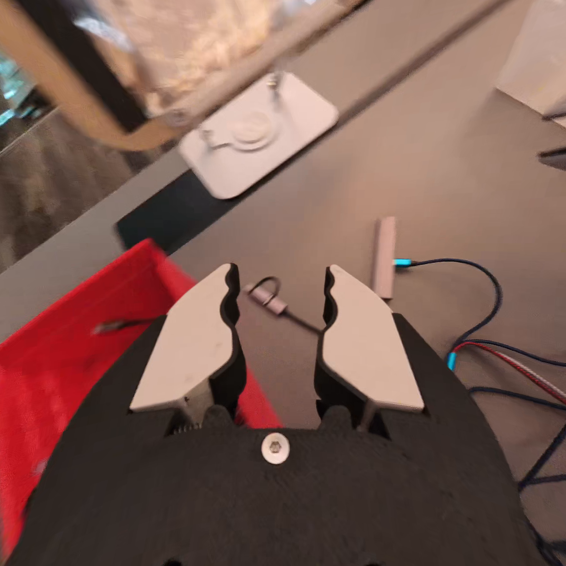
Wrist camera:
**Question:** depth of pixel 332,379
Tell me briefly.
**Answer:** That's 6.8 cm.

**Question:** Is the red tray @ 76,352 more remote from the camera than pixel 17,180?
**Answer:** no

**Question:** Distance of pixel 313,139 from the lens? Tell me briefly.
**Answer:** It's roughly 35.7 cm from the lens.

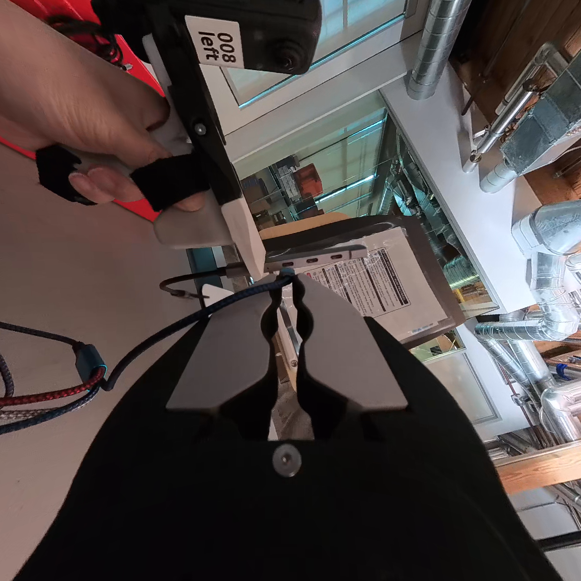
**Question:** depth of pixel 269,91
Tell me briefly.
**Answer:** That's 286.6 cm.

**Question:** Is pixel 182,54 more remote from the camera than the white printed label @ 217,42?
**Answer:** no

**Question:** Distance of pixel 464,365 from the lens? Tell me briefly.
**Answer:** It's roughly 352.1 cm from the lens.

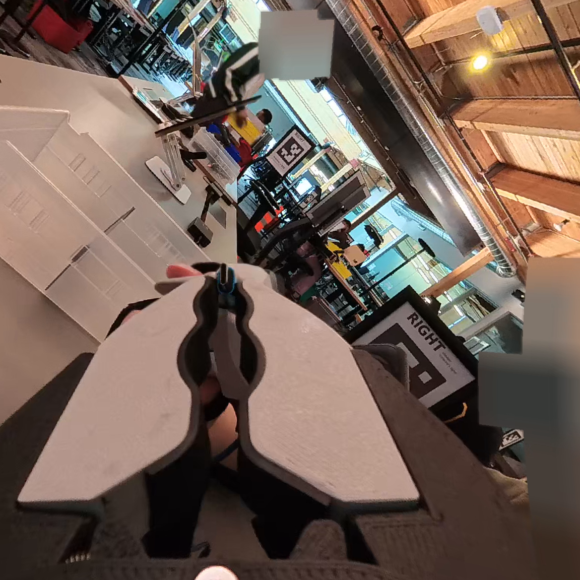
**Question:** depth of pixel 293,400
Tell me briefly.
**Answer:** That's 8.1 cm.

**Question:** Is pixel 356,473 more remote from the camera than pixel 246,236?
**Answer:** no

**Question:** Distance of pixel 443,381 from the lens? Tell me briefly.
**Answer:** It's roughly 86.6 cm from the lens.

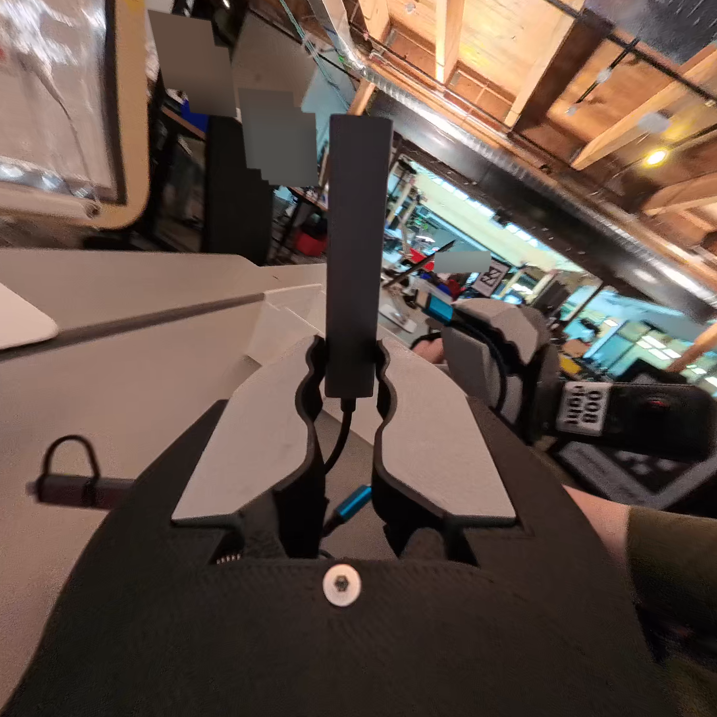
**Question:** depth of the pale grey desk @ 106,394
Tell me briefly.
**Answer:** That's 28.9 cm.

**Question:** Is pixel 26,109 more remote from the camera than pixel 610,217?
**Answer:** no

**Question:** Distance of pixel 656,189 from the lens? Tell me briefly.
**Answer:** It's roughly 487.2 cm from the lens.

